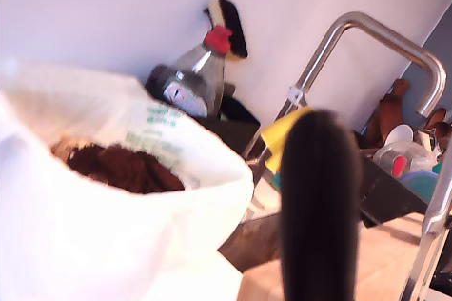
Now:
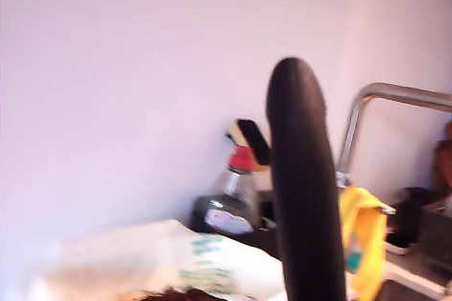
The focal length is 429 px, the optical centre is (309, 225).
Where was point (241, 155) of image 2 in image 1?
[217, 35]
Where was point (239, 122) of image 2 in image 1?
[221, 1]
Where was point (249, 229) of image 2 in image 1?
[205, 114]
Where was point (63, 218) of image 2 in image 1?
[17, 36]
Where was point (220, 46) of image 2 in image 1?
out of view
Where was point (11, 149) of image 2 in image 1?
out of view
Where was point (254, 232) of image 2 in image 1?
[209, 119]
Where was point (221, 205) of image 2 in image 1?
[184, 80]
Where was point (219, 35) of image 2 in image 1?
out of view
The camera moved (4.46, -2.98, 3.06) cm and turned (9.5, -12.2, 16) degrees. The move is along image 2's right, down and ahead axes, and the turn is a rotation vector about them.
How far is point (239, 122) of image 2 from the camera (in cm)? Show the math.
Same point in image 1: (221, 1)
Lens distortion: small
Corrected for the turn = (221, 1) rotated by (-9.5, 12.2, -16) degrees = (272, 107)
Parallax in x = 272 - 239 = 33 px
Pixels from centre = 272 - 309 = -37 px
Depth = (focal length * move right - pixels from centre * move ahead) / parallax = (429 * 4.46 - (-37) * 3.06) / 33 = (1913.34 - (-113.22)) / 33 = 2026.56 / 33 = 61.4 cm
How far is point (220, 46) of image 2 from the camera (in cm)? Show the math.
Same point in image 1: out of view, so can't triangulate
Depth ~ 55.2 cm
